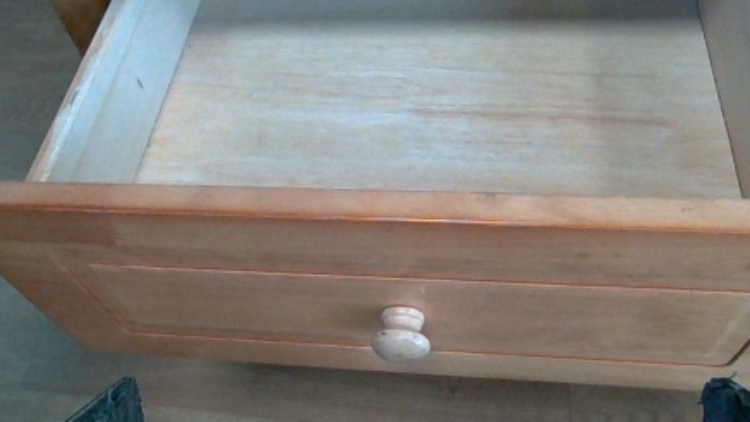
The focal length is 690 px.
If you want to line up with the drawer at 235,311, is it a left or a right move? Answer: left
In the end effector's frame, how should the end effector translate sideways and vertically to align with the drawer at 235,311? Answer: left: 6.3cm and down: 11.5cm
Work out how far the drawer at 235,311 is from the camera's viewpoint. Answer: 31.4cm
